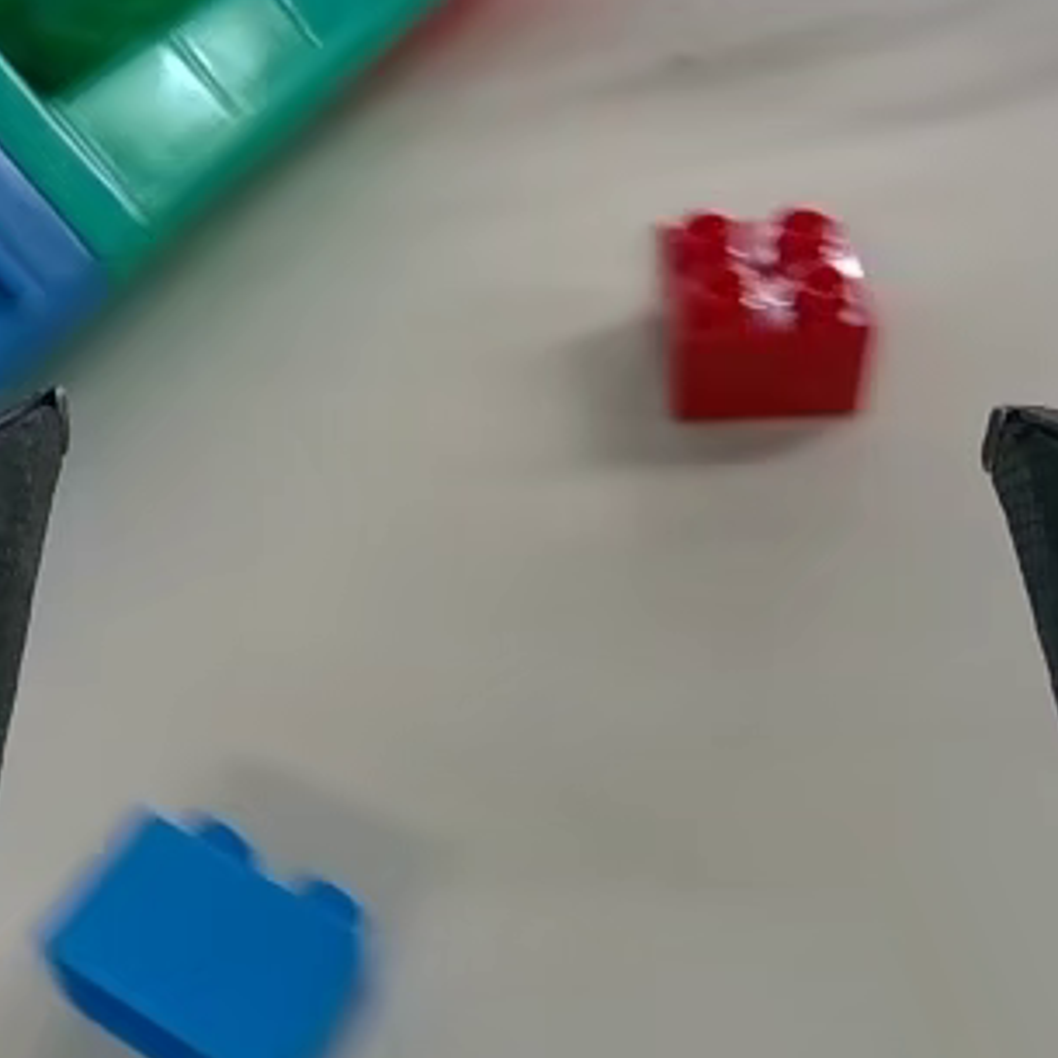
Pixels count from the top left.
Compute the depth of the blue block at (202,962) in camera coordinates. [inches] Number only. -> 5.9
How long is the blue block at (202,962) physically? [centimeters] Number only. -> 3.3
